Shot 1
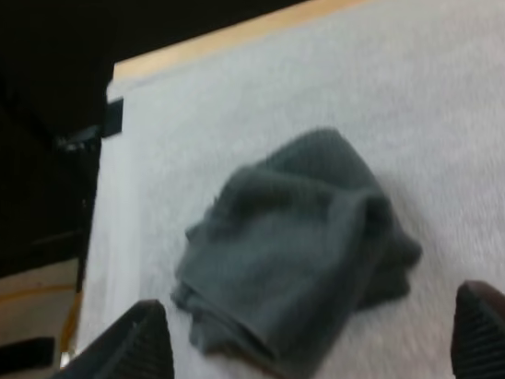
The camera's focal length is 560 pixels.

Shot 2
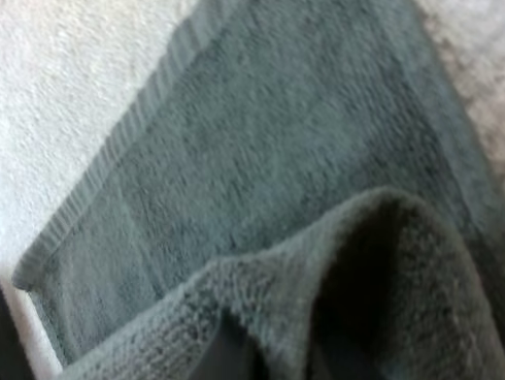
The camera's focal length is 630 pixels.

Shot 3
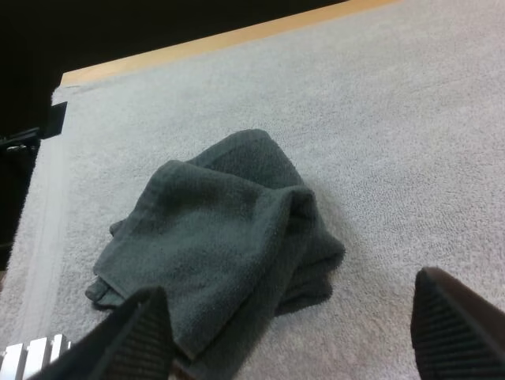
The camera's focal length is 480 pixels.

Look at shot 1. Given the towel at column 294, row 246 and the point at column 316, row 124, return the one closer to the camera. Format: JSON {"answer": "towel at column 294, row 246"}
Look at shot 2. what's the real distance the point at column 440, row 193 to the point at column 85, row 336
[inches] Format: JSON {"answer_in": 9.3}
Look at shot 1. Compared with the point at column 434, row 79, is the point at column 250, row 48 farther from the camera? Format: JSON {"answer": true}
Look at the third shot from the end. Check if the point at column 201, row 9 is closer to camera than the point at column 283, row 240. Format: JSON {"answer": false}
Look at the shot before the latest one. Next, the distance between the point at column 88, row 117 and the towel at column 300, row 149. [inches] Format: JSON {"answer_in": 5.1}
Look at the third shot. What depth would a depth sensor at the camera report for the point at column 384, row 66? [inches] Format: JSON {"answer_in": 20.3}
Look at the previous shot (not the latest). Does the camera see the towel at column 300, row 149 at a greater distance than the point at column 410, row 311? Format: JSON {"answer": true}
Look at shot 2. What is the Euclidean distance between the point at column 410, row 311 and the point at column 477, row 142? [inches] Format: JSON {"answer_in": 1.5}
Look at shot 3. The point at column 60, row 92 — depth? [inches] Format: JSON {"answer_in": 23.9}
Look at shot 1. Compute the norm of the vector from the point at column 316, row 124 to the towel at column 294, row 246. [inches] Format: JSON {"answer_in": 7.4}
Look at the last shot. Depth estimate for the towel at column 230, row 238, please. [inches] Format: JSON {"answer_in": 12.8}
